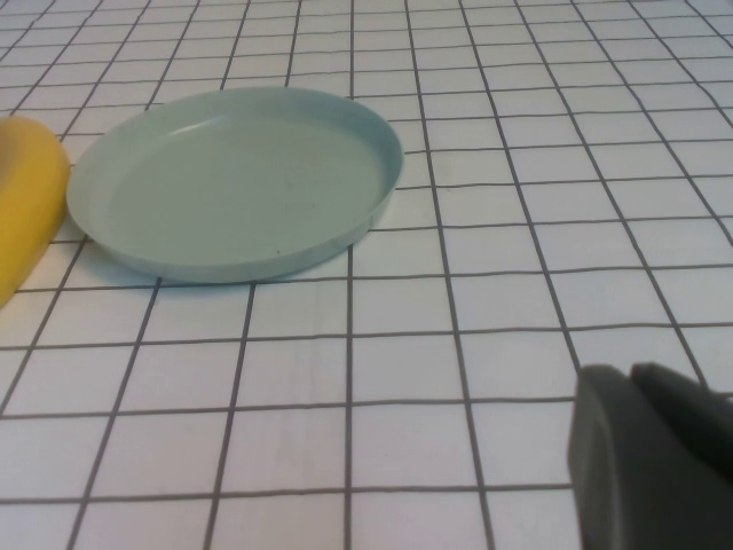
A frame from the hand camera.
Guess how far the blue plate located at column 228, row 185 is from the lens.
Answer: It's roughly 43.3 centimetres from the lens.
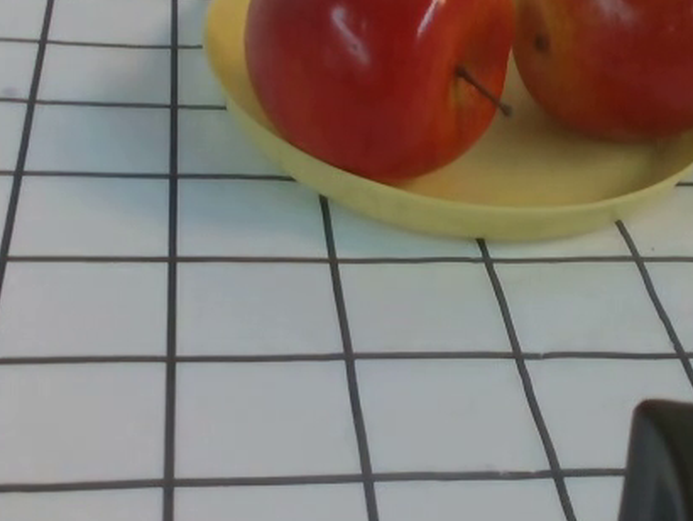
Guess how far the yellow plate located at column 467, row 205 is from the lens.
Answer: It's roughly 30.8 centimetres from the lens.
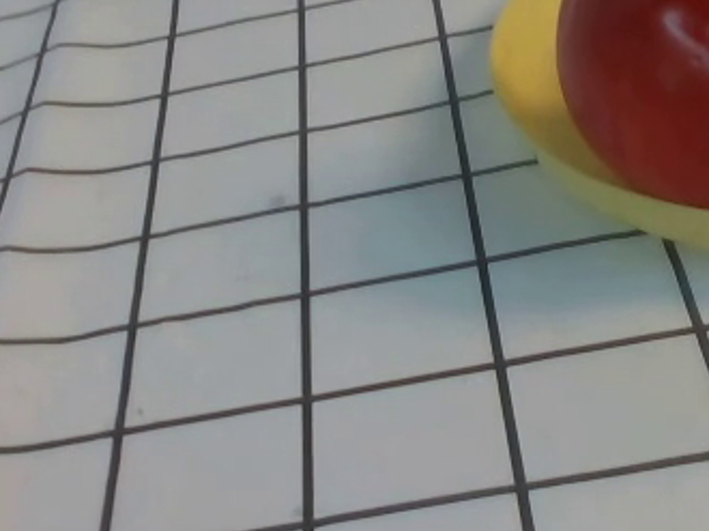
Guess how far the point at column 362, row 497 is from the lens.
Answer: It's roughly 29.2 centimetres from the lens.
